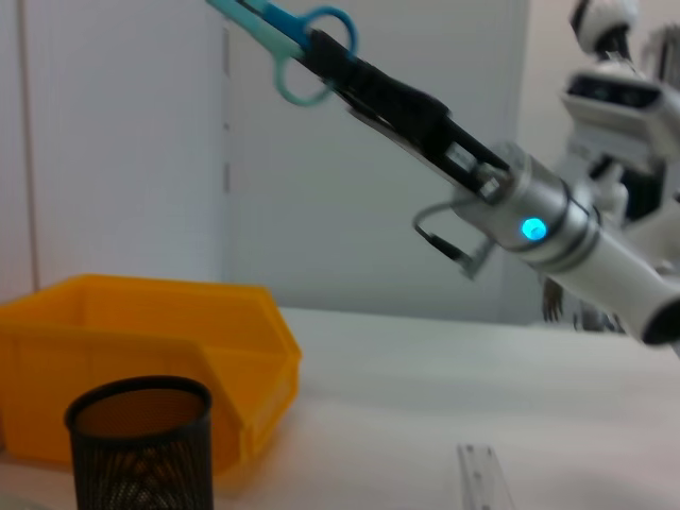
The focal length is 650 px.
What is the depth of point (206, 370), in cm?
44.7
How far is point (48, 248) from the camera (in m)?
0.58
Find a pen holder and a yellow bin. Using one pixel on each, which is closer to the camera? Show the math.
Pen holder: pixel (143, 447), depth ≈ 34.9 cm
Yellow bin: pixel (139, 352), depth ≈ 45.8 cm
Depths: 34.9 < 45.8
Closer: pen holder
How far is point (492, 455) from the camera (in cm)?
52.7
